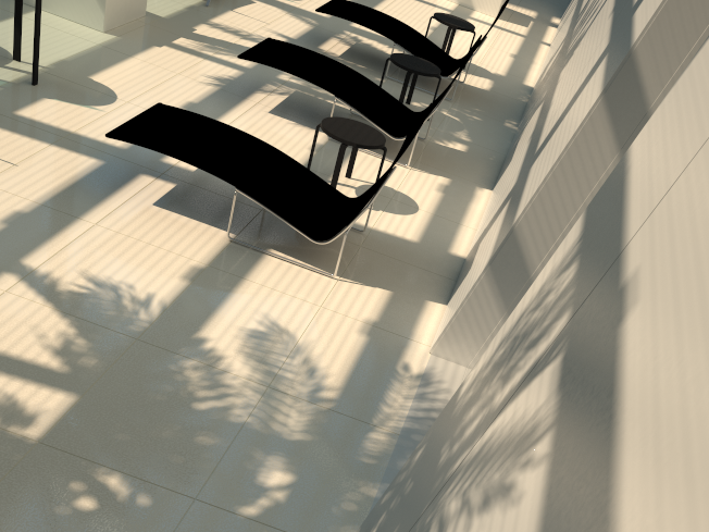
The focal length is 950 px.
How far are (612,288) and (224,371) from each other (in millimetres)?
3418

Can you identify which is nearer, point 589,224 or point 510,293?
point 589,224

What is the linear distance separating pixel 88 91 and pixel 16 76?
1.90 ft

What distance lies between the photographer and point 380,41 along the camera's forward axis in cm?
1317

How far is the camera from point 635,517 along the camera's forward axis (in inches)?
59.6

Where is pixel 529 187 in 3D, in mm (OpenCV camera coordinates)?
(1136, -497, 6345)

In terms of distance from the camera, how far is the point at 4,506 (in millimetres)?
4242

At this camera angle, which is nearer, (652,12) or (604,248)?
(604,248)

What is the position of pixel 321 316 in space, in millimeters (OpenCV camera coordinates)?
(-223, 339, 6503)

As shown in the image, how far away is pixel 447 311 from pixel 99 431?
2815mm

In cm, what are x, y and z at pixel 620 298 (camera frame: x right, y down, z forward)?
(69, 8, 247)

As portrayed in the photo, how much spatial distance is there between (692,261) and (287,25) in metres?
11.0

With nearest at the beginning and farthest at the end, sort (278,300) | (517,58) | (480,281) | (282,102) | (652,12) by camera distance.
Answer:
(652,12) → (480,281) → (278,300) → (282,102) → (517,58)

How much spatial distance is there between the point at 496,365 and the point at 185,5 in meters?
9.38

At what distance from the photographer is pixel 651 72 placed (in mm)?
5436

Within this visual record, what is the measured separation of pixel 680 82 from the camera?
3.46m

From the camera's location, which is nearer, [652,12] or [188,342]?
[652,12]

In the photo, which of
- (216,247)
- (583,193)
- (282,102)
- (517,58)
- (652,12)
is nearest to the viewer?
(652,12)

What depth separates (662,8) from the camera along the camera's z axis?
5312mm

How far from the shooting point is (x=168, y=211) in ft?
23.9

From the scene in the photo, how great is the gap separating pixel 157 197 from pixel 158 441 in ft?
9.53

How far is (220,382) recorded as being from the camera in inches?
217

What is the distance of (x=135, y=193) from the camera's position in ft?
24.3
